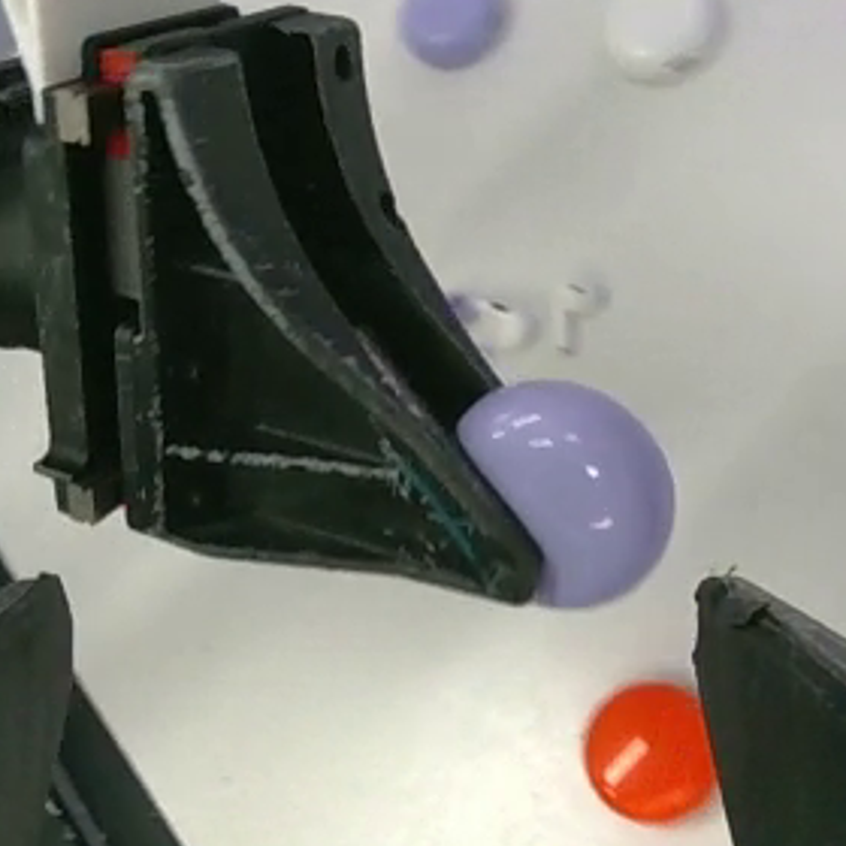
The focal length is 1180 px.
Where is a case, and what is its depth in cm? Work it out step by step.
Location: (572, 497)
Endpoints: (529, 380), (630, 590)
Span in pixels = √((630 - 529)² + (590 - 380)²) = 233 px
Real span ≈ 4.7 cm
Distance = focal length × real span / span in pixels = 1180 × 4.7 / 233 = 23.8 cm
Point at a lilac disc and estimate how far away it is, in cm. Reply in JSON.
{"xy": [454, 19], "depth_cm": 54.5}
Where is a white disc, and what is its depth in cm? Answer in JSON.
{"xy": [663, 22], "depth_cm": 50.2}
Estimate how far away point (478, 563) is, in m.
0.239
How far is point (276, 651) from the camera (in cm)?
50.5
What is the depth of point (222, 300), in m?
0.224
